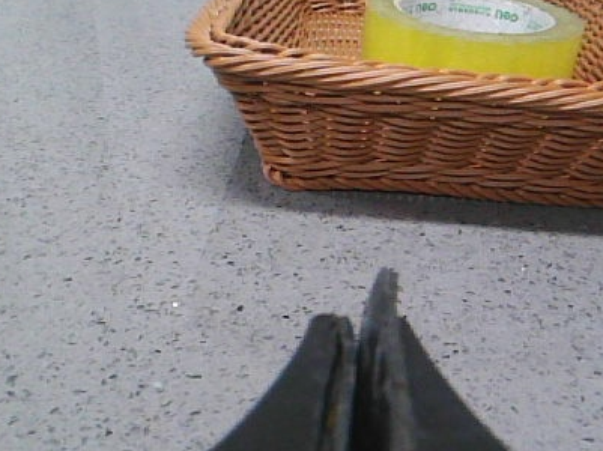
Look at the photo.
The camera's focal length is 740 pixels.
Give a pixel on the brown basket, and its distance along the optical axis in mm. (486,137), 290 mm
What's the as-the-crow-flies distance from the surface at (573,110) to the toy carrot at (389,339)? This image doesn't seem to have a toy carrot in it.
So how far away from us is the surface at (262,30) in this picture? 404 mm
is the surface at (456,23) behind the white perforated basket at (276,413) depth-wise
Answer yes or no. I can't see the white perforated basket here.
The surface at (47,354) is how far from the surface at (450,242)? 153 mm
